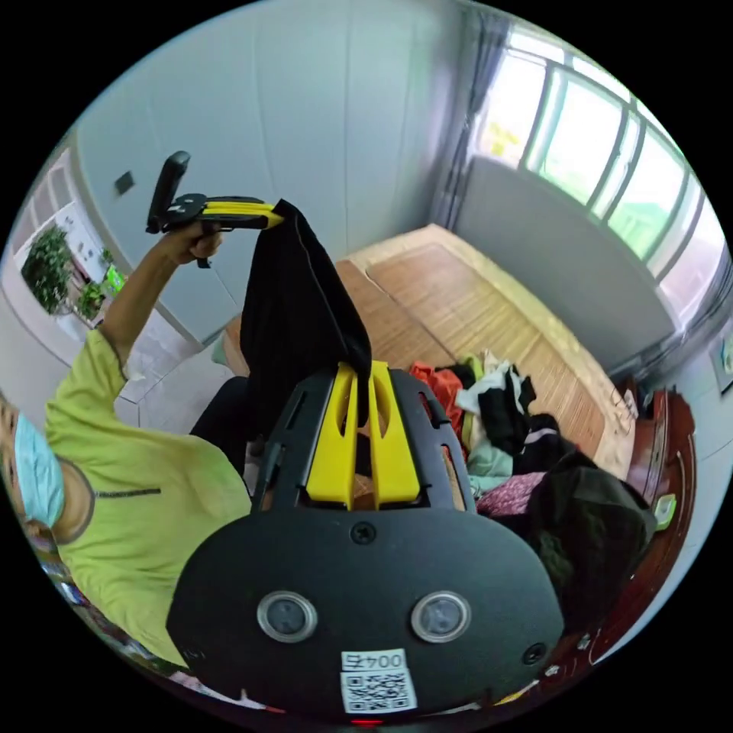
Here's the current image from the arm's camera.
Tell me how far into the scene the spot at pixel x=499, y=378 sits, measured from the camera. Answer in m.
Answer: about 1.116 m
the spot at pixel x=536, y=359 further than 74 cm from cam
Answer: yes
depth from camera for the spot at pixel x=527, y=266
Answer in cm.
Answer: about 208.1 cm
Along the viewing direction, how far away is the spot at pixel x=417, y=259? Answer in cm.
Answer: about 166.3 cm
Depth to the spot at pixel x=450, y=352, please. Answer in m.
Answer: about 1.298 m
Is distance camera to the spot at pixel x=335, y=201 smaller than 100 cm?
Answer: no
